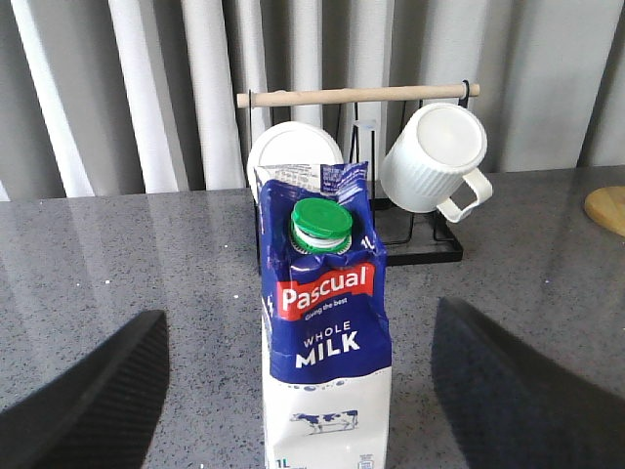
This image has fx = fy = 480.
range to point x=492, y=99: 68 centimeters
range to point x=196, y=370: 40 centimeters
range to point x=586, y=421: 7 centimeters
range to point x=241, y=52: 57 centimeters
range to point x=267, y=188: 25 centimeters
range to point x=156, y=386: 10 centimeters
